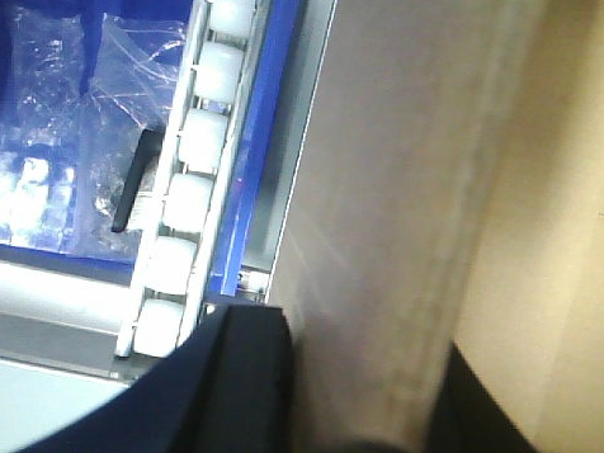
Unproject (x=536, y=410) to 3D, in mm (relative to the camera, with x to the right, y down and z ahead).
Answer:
(125, 99, 336)

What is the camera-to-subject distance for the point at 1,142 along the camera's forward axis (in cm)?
83.6

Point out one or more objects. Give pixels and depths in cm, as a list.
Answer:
- rollers (194, 135): 34.7 cm
- box (395, 198): 7.6 cm

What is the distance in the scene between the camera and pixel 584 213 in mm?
335

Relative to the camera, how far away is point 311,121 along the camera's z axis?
17.1 cm

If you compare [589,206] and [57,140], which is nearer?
[589,206]

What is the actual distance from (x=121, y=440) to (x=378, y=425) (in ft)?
0.097

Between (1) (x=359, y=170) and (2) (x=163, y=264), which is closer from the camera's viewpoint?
(1) (x=359, y=170)

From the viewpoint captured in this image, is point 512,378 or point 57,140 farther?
point 57,140

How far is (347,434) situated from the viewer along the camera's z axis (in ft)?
0.252

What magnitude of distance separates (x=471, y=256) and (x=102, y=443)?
0.151 feet

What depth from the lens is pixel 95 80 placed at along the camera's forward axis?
0.846m

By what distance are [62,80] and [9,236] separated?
217 millimetres

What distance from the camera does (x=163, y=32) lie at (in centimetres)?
83.8

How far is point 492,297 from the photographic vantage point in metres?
0.334

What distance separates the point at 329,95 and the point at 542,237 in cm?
22.5

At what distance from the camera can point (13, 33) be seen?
83.1 cm

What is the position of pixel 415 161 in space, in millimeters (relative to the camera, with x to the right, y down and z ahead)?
(13, -7, 71)
